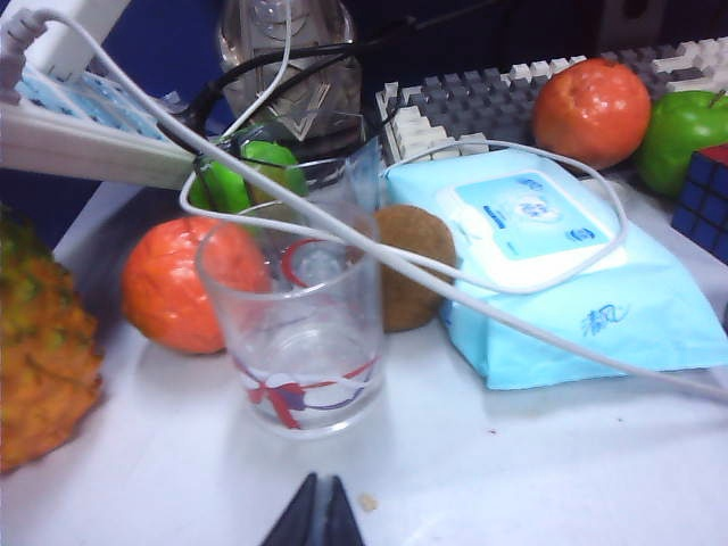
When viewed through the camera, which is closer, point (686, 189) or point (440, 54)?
point (686, 189)

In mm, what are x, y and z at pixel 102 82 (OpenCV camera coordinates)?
(-194, -137, 371)

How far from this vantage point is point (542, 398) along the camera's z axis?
25.4 cm

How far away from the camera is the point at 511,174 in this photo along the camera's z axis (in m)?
0.352

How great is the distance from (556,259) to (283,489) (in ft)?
0.579

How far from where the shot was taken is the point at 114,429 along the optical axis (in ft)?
0.860

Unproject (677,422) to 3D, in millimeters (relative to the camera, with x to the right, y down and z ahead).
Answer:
(139, 68, 237)

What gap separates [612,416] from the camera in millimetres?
243

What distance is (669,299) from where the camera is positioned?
25.1 cm

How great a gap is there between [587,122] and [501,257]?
0.133 metres

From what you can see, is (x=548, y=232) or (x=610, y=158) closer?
(x=548, y=232)

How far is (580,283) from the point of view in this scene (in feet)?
0.841

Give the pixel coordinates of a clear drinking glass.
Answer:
[298,330]

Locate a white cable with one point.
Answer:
(455, 298)

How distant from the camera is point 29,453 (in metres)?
0.241

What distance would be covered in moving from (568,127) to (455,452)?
0.768 feet

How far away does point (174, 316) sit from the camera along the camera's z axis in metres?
0.259

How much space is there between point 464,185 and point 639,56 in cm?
28.6

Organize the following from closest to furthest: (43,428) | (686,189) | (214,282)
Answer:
(214,282) → (43,428) → (686,189)
